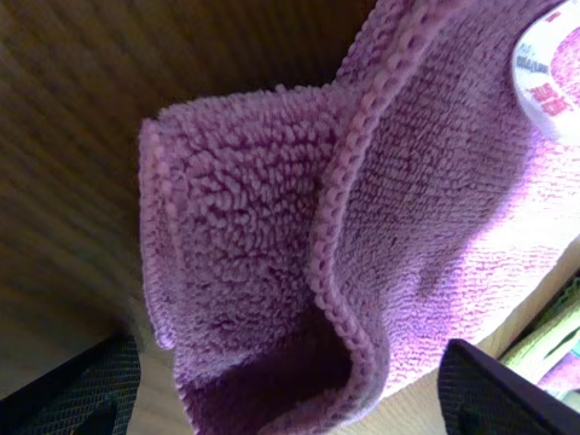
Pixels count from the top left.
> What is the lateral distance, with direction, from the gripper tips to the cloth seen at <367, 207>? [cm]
Right 1.6 cm
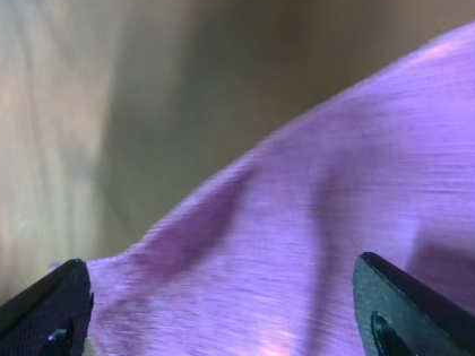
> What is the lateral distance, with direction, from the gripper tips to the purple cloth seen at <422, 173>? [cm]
Right 6.1 cm
